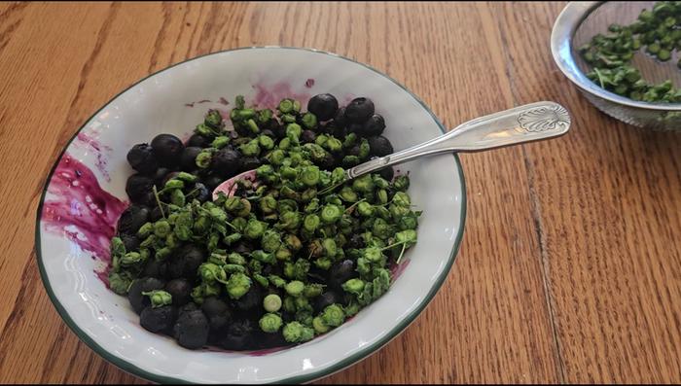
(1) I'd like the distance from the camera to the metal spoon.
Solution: 35.6 centimetres
